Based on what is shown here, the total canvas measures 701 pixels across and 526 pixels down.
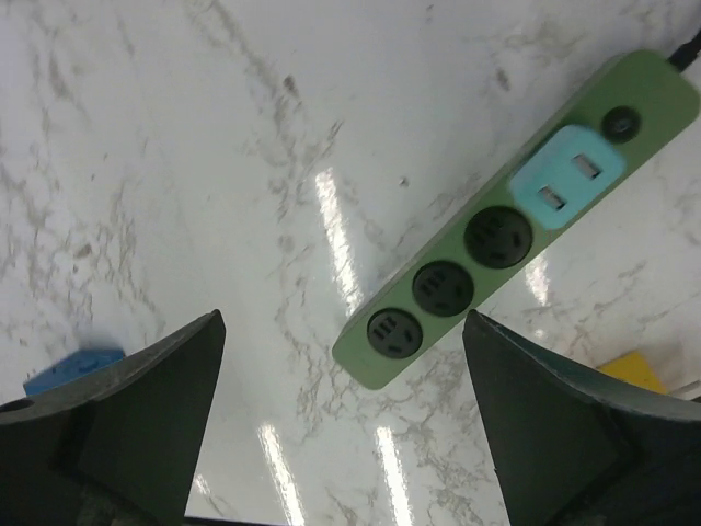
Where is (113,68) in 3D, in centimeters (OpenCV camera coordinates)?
(-16.8, -14.0, 30.3)

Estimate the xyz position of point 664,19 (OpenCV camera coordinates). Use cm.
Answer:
(15.9, -12.3, 21.3)

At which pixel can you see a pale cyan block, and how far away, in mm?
(569,176), 180 mm

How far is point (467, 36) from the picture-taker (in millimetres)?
239

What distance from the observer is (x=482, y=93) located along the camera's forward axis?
0.246 meters

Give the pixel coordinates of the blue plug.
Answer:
[76,369]

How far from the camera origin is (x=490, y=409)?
12.5 cm

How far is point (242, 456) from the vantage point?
1.312ft

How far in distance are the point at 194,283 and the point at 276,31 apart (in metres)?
0.197

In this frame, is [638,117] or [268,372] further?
[268,372]

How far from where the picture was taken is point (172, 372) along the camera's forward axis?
107 millimetres

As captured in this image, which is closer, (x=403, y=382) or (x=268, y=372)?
(x=403, y=382)

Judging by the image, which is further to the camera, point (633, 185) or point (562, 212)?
point (633, 185)

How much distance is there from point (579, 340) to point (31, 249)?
0.456 m

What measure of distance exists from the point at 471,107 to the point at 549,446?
0.686 ft

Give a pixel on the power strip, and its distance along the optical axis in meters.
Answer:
(471, 264), 0.251 meters

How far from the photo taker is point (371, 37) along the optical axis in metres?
0.252

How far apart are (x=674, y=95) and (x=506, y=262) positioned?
0.359 feet

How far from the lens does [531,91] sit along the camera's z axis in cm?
23.9

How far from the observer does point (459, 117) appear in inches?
9.98
